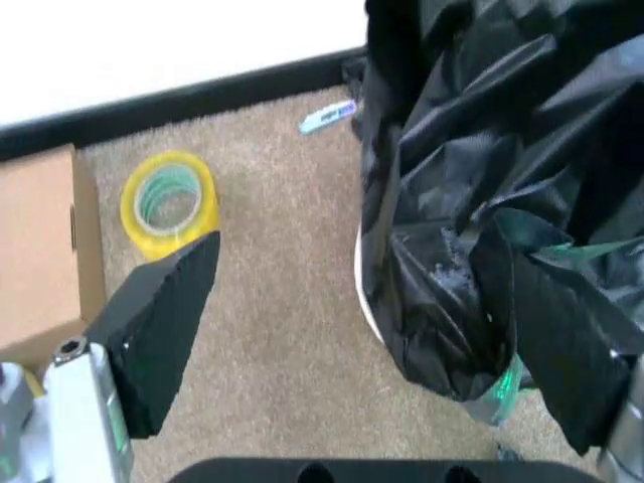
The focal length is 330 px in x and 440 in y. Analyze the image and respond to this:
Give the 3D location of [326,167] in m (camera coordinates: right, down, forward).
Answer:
(0.007, -0.092, 0.529)

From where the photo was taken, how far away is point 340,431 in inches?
15.44

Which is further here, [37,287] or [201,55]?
[201,55]

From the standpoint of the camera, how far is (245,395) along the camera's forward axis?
0.398 meters

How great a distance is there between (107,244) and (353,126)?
0.401m

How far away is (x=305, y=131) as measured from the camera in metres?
0.551

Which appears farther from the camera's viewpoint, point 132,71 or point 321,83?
point 321,83

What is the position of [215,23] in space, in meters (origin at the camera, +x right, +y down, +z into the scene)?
(-0.147, -0.228, 0.448)

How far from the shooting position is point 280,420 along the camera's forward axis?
0.392 meters

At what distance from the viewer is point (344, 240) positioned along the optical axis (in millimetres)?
485

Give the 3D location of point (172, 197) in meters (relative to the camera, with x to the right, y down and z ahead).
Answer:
(-0.216, -0.050, 0.470)

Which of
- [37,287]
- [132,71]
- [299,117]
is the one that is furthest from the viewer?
[299,117]

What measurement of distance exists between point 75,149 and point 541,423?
0.707 metres

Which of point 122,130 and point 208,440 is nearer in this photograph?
point 208,440

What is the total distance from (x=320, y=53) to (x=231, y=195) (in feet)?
0.755

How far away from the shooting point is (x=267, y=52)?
50.6 cm

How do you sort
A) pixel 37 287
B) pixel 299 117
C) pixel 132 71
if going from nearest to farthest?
pixel 37 287 → pixel 132 71 → pixel 299 117

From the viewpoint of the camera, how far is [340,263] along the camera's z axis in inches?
18.57

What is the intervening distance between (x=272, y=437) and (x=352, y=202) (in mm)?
275

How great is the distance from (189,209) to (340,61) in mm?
314

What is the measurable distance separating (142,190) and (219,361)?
203 mm

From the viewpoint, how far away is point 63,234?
1.266 ft

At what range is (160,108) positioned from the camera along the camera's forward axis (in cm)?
49.8
